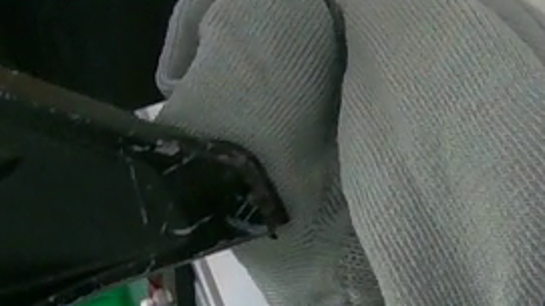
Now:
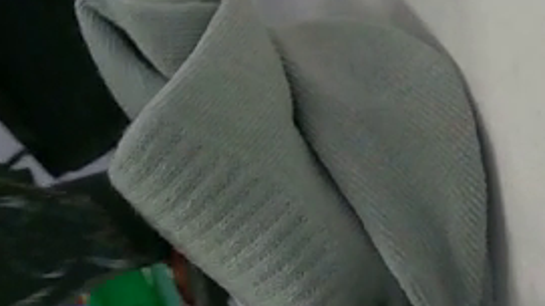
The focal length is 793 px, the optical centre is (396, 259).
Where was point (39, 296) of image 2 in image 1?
moved
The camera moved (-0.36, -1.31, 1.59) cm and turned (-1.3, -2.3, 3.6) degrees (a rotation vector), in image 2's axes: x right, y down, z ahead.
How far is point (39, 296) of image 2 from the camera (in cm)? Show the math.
Match in image 1: it moved, so can't triangulate
Depth ≈ 13.0 cm
